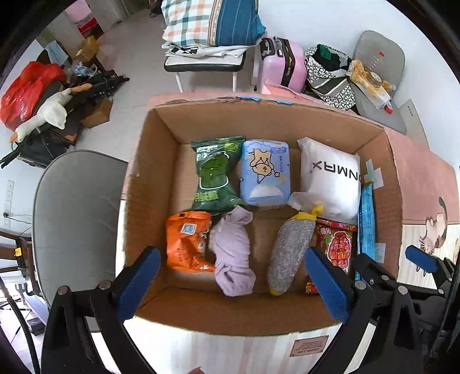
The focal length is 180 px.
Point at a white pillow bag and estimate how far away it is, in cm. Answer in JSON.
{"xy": [331, 178], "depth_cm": 21.0}
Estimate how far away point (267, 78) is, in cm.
73.2
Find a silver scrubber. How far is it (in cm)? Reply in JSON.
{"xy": [290, 246], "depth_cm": 21.3}
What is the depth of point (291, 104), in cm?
18.1
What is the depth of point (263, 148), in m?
0.25
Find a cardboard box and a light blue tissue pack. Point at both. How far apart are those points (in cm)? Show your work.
Cardboard box: at (155, 172), depth ~ 22.0 cm
Light blue tissue pack: at (264, 172), depth ~ 24.6 cm
Offset in the image plane ~ 14.9 cm
Depth offset = 24.6 - 22.0 = 2.6 cm
Total distance = sqrt(offset in the image plane**2 + depth offset**2) = sqrt(14.9**2 + 2.6**2) = 15.1 cm
